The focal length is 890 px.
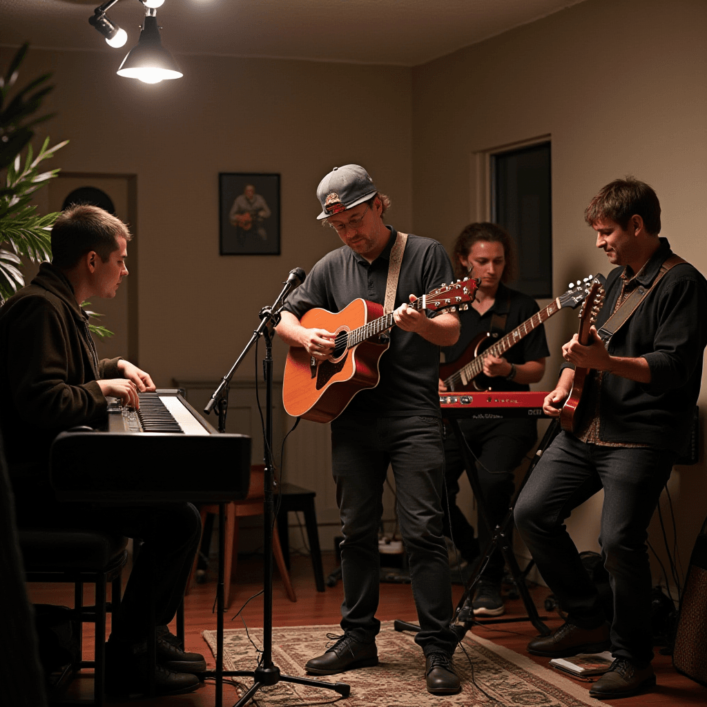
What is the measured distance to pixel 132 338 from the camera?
548 cm

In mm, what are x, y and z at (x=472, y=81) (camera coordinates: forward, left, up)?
(5094, -681, 1557)

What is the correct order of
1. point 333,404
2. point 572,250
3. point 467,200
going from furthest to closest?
point 467,200 > point 572,250 > point 333,404

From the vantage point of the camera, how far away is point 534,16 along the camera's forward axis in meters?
4.58

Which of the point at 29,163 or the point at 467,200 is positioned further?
the point at 467,200

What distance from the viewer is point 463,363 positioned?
4164 millimetres

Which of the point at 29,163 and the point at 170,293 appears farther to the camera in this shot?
the point at 170,293

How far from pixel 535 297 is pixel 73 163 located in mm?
2810

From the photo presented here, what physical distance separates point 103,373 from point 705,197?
246cm

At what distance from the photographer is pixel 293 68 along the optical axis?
5543 mm

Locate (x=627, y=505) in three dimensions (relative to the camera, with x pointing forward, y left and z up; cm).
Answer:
(276, -85, -47)

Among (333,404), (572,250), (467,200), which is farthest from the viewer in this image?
(467,200)

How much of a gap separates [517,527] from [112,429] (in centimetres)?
158

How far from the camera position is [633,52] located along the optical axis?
400 cm

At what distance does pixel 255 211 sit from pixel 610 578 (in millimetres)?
3415

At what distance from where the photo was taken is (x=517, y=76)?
4.75 metres

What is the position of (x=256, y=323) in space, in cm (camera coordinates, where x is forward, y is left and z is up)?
(553, 60, 19)

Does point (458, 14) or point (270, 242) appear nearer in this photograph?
point (458, 14)

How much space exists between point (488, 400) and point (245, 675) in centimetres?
136

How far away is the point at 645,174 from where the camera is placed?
3924 mm

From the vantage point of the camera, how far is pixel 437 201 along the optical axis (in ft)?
17.9

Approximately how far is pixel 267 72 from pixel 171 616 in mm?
3765

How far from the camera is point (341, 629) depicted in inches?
143
